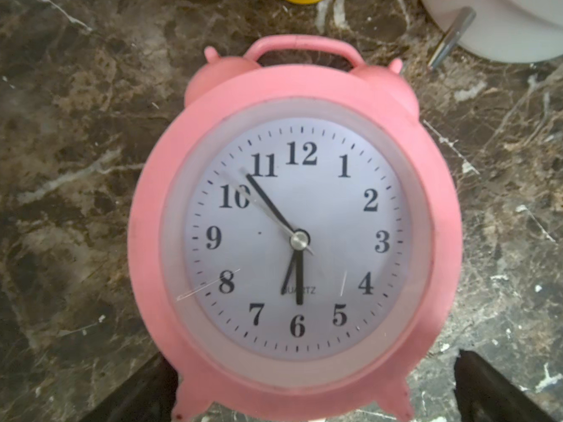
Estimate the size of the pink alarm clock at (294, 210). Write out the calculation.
Actual size ≈ 13.6 cm
Endpoints: (294, 420), (295, 35)
Size in the image = √((295 − 294)² + (420 − 35)²) = 385 px
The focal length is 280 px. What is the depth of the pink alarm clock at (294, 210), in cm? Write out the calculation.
Distance = focal length × actual size ÷ size in the image = 280 × 13.6 ÷ 385 = 9.9 cm
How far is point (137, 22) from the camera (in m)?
0.122
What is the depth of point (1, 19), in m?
0.119
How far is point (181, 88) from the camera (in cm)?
12.3
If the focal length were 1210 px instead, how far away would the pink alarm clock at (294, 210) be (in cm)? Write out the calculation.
Distance = focal length × actual size ÷ size in the image = 1210 × 13.6 ÷ 385 = 42.7 cm
